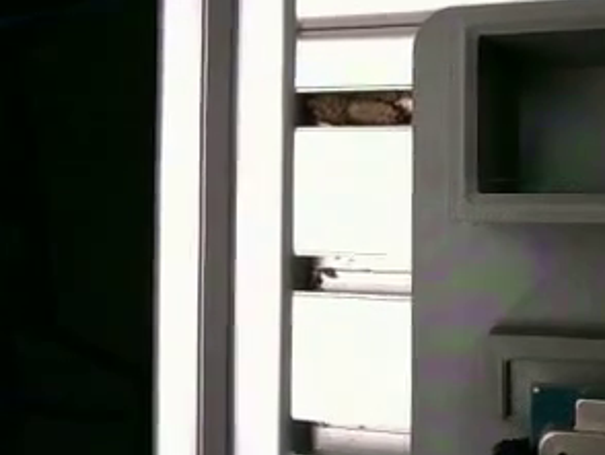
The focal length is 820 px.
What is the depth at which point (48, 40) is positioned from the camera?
46.78 inches

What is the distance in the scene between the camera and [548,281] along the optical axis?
0.160m

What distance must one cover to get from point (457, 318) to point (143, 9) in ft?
3.433

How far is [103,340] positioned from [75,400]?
0.324ft

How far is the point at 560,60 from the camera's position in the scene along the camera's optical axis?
15.3cm

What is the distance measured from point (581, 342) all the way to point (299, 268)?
63mm

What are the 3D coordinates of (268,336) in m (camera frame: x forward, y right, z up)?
(0.181, -0.007, -0.024)

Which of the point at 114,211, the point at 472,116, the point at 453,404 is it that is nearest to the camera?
the point at 472,116

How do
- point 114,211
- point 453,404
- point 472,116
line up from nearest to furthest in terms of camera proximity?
point 472,116 → point 453,404 → point 114,211

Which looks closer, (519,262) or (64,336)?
(519,262)

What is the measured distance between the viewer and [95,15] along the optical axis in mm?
1159

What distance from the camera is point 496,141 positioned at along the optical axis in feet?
0.498

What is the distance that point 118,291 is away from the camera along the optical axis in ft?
3.785

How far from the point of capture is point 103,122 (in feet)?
3.792

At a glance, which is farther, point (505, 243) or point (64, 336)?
point (64, 336)

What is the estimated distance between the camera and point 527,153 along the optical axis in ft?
0.529

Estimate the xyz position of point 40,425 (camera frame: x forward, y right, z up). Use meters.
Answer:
(1.209, -0.375, -0.282)

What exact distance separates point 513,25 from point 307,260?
0.071 meters

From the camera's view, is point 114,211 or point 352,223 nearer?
point 352,223

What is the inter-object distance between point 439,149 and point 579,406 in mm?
57

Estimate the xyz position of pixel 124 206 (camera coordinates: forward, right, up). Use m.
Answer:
(1.147, -0.246, 0.030)

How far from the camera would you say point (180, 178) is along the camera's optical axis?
18.6 cm

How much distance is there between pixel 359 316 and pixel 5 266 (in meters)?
1.137
